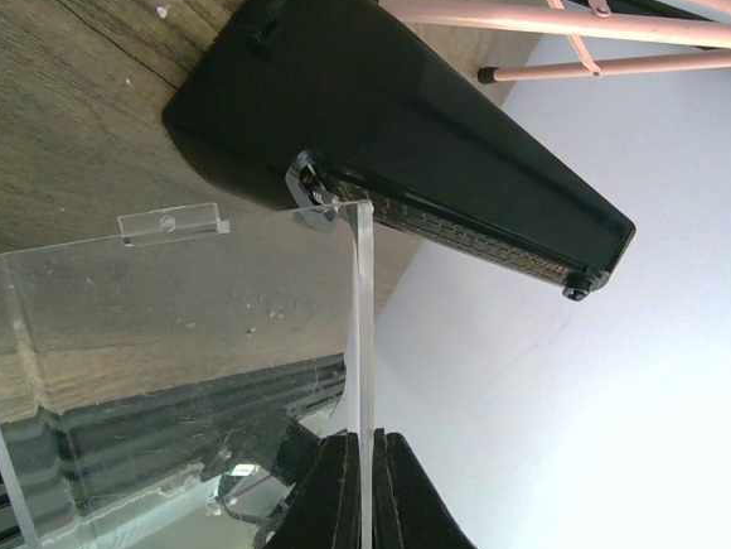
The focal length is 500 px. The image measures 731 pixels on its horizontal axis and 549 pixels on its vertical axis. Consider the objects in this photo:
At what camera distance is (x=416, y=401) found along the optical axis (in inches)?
32.34

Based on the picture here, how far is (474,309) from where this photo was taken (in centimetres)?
80.9

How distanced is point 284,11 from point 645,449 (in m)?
0.769

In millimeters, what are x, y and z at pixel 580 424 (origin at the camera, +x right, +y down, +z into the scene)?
(328, 229, 749)

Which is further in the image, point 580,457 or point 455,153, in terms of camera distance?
point 580,457

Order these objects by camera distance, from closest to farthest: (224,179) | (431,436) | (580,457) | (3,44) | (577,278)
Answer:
(3,44)
(577,278)
(224,179)
(580,457)
(431,436)

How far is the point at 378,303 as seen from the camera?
767mm

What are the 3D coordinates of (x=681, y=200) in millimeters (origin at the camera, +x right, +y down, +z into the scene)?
(478, -112, 744)

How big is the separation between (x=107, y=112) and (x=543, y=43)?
31.79 inches

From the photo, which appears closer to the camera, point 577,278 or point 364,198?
point 577,278

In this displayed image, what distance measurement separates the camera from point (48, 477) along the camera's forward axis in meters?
0.221

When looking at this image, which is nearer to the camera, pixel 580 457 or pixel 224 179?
pixel 224 179

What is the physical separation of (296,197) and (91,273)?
92 millimetres

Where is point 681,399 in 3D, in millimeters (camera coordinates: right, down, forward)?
(461, 182, 715)

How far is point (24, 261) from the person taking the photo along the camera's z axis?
0.639ft

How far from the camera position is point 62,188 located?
196mm

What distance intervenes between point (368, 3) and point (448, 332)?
0.646 meters

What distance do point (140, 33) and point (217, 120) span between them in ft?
0.142

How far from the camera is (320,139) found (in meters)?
0.211

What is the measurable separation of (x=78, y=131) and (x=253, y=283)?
0.293 feet

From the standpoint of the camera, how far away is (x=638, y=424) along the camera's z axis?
0.727m

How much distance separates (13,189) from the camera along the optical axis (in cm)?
17.9

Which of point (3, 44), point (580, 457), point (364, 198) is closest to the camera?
point (3, 44)
